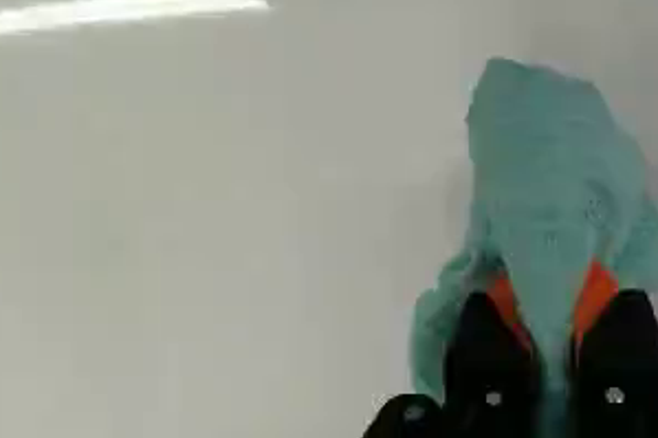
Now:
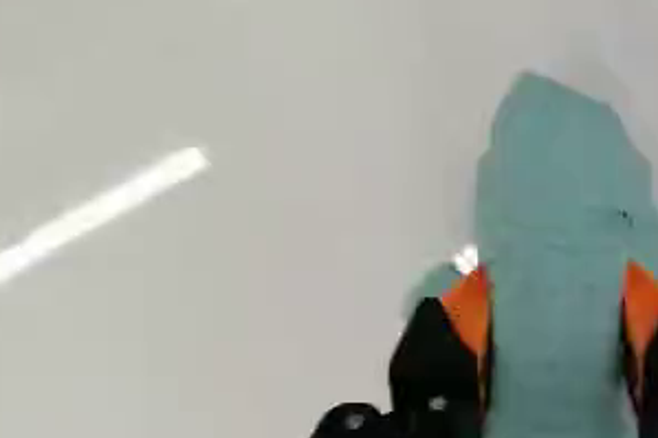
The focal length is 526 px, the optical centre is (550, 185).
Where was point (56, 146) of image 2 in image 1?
out of view
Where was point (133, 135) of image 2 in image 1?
out of view
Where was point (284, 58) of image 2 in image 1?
out of view
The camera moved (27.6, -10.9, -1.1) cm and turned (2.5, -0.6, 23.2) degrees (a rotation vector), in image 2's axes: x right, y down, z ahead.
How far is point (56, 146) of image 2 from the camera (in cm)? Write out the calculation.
Match in image 1: out of view, so can't triangulate
Estimated depth ≈ 31.8 cm
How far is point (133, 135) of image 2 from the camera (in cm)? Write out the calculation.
Match in image 1: out of view, so can't triangulate
Estimated depth ≈ 31.6 cm
